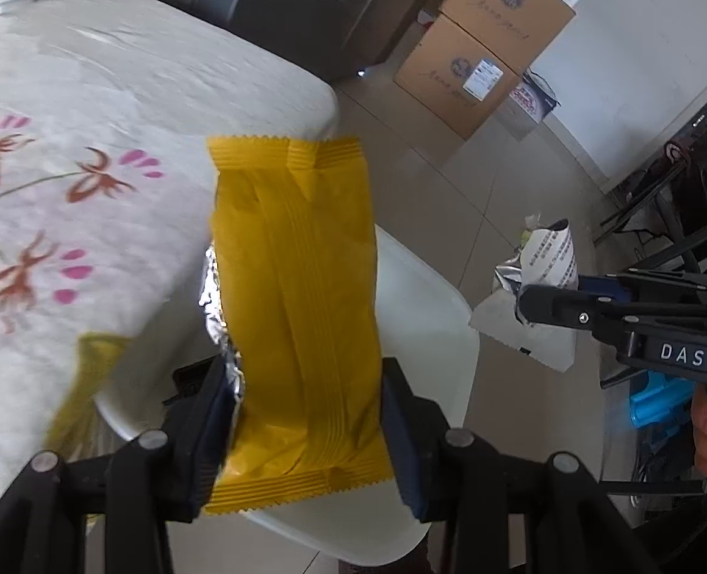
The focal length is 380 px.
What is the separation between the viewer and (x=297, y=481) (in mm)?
106

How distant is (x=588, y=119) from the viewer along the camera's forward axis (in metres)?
2.001

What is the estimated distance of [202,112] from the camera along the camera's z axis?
193mm

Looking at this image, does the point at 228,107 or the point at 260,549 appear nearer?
the point at 228,107

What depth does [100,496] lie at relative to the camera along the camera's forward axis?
5.7 cm

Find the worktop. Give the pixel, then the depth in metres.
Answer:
(15, 194), 0.112 metres

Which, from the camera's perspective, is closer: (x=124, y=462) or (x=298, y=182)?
(x=124, y=462)

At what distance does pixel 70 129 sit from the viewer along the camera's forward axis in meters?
0.141

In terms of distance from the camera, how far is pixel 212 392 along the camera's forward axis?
0.089 meters

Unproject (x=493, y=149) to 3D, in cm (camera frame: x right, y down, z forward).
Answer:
(53.2, -49.9, 126.1)

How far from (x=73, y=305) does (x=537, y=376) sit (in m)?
0.875

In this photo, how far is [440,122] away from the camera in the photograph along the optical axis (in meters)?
1.120

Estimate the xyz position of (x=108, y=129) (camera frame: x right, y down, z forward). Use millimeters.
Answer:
(-127, -84, 154)

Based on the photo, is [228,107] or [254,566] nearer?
[228,107]

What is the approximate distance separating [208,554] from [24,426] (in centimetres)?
35.7

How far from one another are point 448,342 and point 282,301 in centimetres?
24.3

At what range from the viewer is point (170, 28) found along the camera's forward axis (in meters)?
0.226

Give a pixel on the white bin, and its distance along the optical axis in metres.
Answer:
(436, 330), 0.321 metres

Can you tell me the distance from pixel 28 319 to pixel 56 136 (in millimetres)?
103
